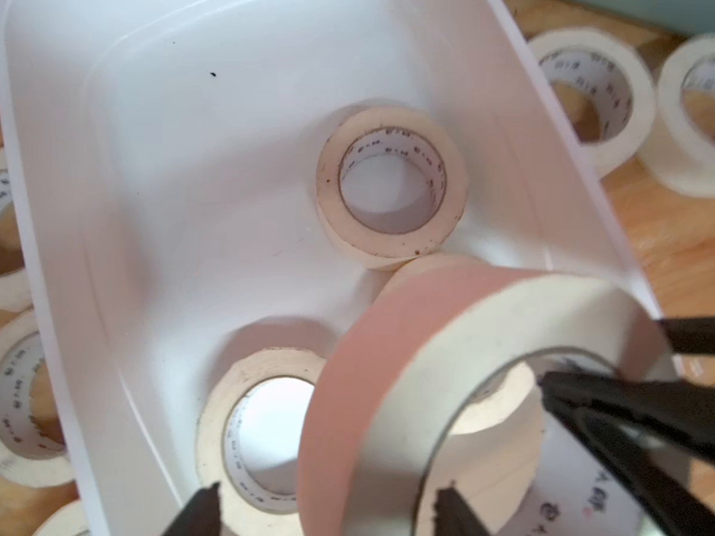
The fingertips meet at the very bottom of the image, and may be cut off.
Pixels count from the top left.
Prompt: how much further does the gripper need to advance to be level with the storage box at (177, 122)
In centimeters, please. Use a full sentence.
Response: Projected onto the approach axis, the distance from the fingertips to the storage box at (177, 122) comes to 30.5 cm.

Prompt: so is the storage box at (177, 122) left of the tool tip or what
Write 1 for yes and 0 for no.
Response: 1

